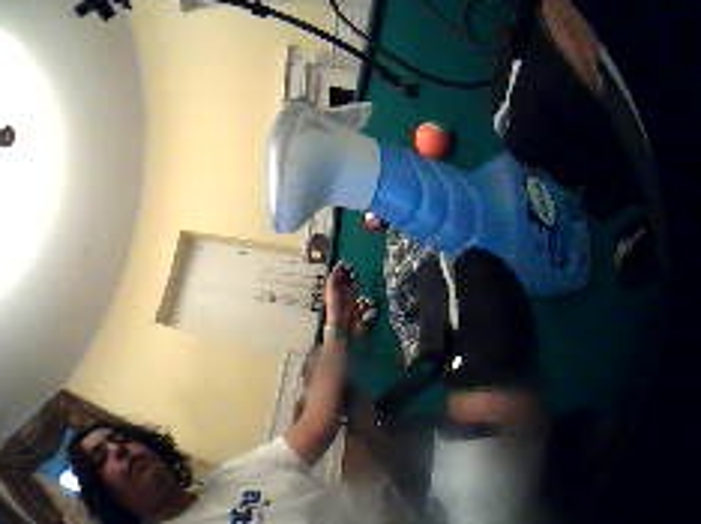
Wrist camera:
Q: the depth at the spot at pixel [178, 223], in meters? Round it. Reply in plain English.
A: From the lens, the spot at pixel [178, 223] is about 3.04 m away.
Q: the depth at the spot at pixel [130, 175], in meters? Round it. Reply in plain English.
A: From the lens, the spot at pixel [130, 175] is about 2.35 m away.
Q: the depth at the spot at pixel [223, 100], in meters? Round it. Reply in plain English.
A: From the lens, the spot at pixel [223, 100] is about 2.43 m away.
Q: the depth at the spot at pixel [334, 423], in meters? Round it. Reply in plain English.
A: From the lens, the spot at pixel [334, 423] is about 0.48 m away.
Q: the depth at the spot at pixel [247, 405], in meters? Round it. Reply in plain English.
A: From the lens, the spot at pixel [247, 405] is about 2.25 m away.
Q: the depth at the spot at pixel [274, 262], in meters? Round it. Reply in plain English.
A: From the lens, the spot at pixel [274, 262] is about 3.49 m away.
